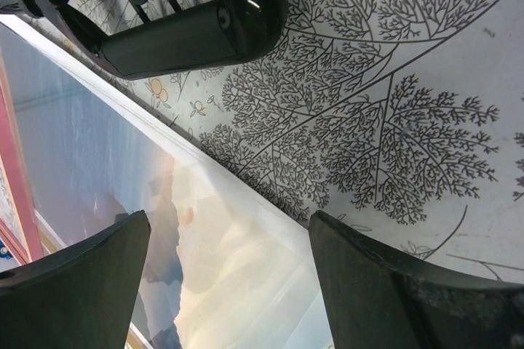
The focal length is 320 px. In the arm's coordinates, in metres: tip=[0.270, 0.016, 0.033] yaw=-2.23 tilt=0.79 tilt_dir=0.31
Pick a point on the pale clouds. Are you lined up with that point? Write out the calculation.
Pale clouds: pixel (224, 240)
Spot straight below the gripper: (262, 193)
Offset right in the picture ≈ -0.026 m
Offset up in the picture ≈ -0.043 m
Picture right, in the arm's axes = (cos(yaw), sin(yaw)) = (cos(-2.23), sin(-2.23)) = (-0.612, -0.790)
Picture up, in the arm's axes = (-sin(yaw), cos(yaw)) = (0.790, -0.612)
Move = offset right × picture right + offset up × picture up = -0.026 × (-0.612, -0.790) + (-0.043) × (0.790, -0.612) = (-0.018, 0.047) m
Goal = tip + move = (0.270, 0.016) + (-0.018, 0.047) = (0.252, 0.063) m
Distance to move = √((-0.018)² + 0.047²) = 0.050 m
Lined up (within 0.02 m)? 0.050 ≥ 0.02, so no
